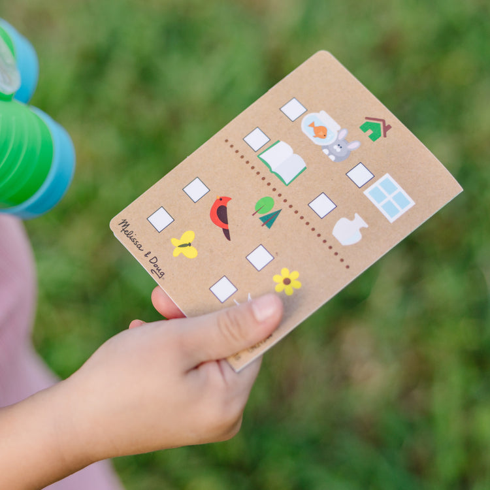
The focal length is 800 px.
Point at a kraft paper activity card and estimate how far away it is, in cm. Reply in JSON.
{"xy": [285, 200], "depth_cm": 37.5}
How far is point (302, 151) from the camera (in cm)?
38.2
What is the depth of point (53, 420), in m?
0.354
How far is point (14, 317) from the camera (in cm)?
40.0
